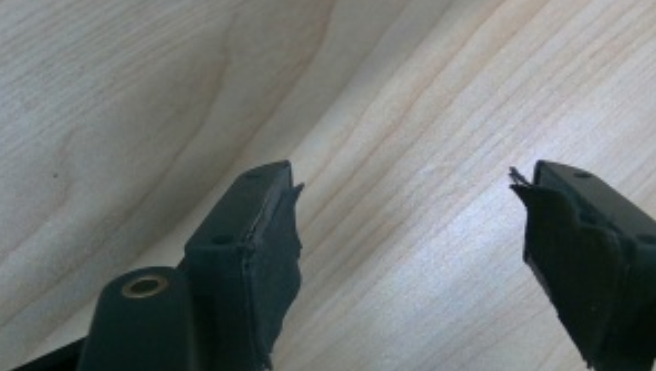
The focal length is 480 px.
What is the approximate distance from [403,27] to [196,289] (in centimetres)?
10.2

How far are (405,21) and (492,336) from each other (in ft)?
0.33

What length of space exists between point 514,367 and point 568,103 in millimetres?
87

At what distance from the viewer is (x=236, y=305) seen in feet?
0.26

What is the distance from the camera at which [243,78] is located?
14.0 cm

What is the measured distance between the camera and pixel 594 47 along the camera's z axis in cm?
15.1

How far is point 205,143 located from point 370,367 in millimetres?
80

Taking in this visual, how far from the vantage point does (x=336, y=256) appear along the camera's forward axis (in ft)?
0.46

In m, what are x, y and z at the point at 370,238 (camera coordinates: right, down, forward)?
(0.013, 0.016, 0.142)

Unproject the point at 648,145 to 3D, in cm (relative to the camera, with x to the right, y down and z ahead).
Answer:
(10.7, -1.4, 15.2)

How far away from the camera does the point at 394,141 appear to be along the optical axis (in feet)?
0.47

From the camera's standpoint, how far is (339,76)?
14.3 cm

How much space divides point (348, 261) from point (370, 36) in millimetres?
66

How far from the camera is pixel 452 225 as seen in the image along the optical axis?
5.69 inches

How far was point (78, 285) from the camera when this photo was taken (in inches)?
5.30

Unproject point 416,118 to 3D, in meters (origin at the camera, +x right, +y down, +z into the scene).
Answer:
(0.027, -0.020, 0.144)

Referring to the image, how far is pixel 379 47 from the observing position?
0.473 feet

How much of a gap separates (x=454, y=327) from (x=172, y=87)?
0.11 meters
